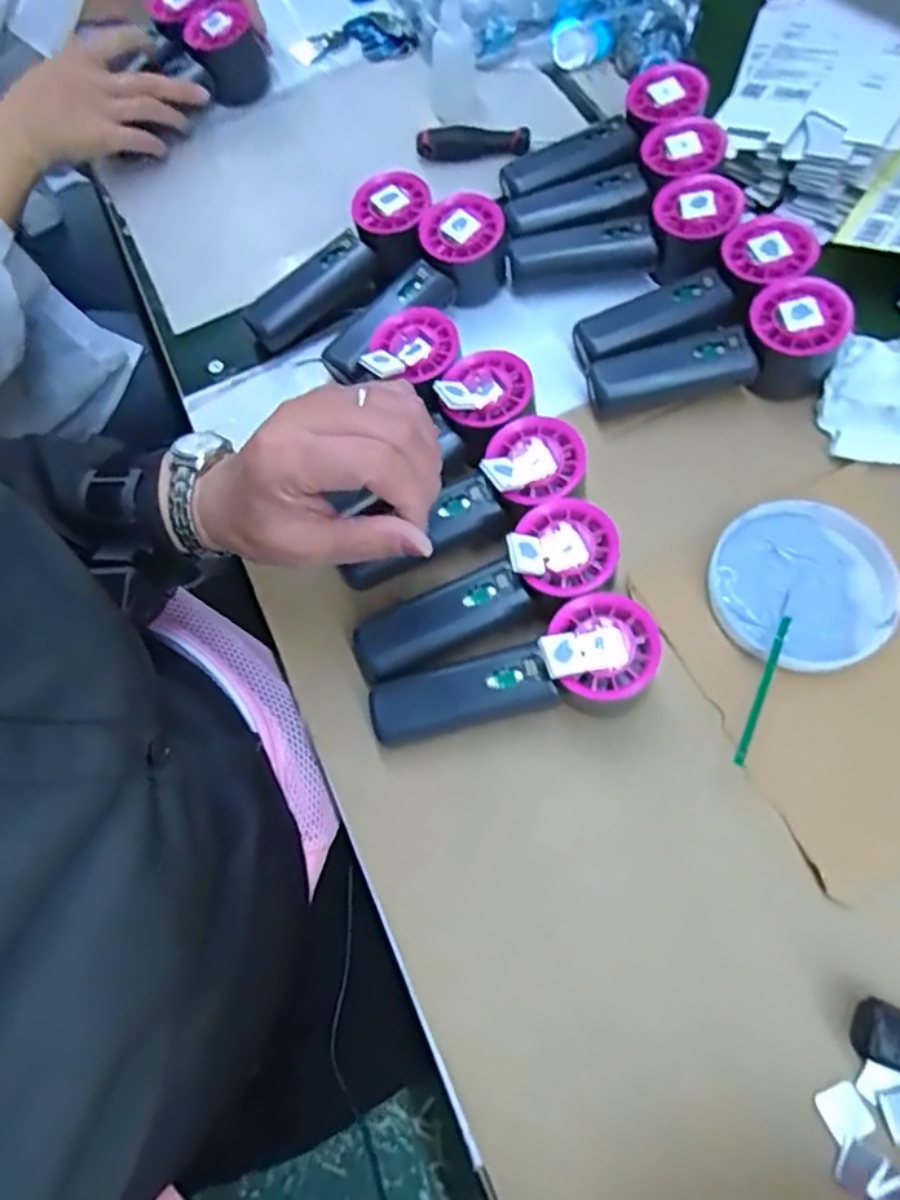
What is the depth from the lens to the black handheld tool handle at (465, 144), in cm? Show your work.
Edge pixels: (415, 144), (530, 144)
Real size parallel to the image plane ≈ 9.3 cm
Size in pixels = 530 - 415 = 115 px
Focal length ≈ 730 px
Distance = focal length · real size / size in pixels = 730 · 9.3 / 115 = 59.0 cm
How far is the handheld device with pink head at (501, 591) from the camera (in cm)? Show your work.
Edge pixels: (353, 641), (617, 529)
Real size parallel to the image plane ≈ 16.1 cm
Size in pixels = √((617 - 353)² + (641 - 529)²) = 287 px
Distance = focal length · real size / size in pixels = 730 · 16.1 / 287 = 41.0 cm
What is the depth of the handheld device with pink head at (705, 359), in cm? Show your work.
Edge pixels: (598, 419), (853, 305)
Real size parallel to the image plane ≈ 18.2 cm
Size in pixels = √((853 - 598)² + (419 - 305)²) = 279 px
Distance = focal length · real size / size in pixels = 730 · 18.2 / 279 = 47.6 cm
